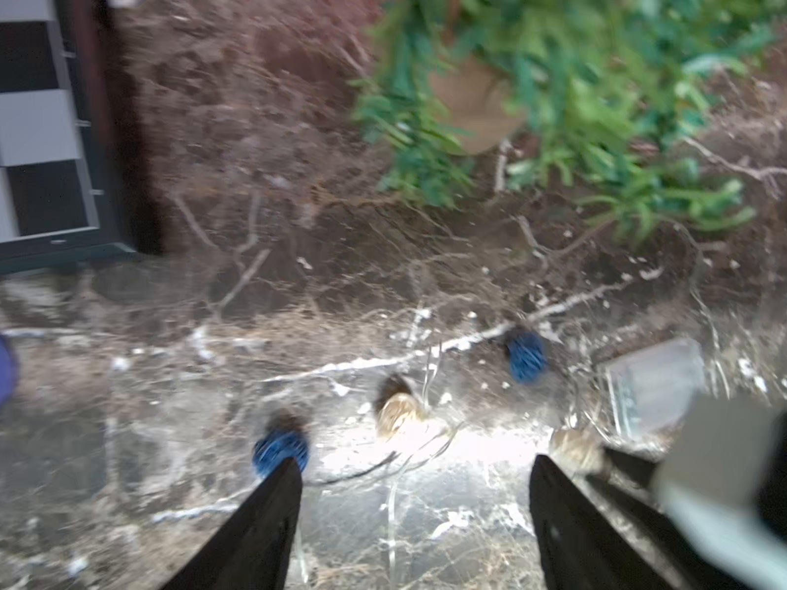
From fingertips to the blue ball located at (277, 446), what's the distance? Give it in millimetres.
138
